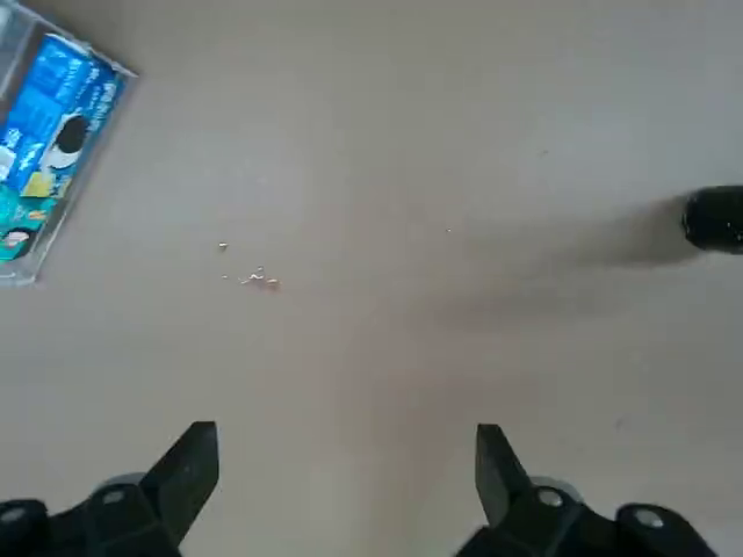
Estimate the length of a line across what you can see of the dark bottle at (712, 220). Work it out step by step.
Actual size ~ 7.9 cm
Edge pixels: (712, 187), (712, 250)
Size in pixels = 250 - 187 = 63 px
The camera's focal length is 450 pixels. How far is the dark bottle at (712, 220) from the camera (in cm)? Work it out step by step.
Depth = focal length * actual size / size in pixels = 450 * 7.9 / 63 = 56.4 cm
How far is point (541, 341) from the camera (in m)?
0.621
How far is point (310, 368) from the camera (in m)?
0.625
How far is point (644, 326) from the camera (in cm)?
61.9
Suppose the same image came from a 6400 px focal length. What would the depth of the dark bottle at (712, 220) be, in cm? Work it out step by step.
Depth = focal length * actual size / size in pixels = 6400 * 7.9 / 63 = 802.5 cm
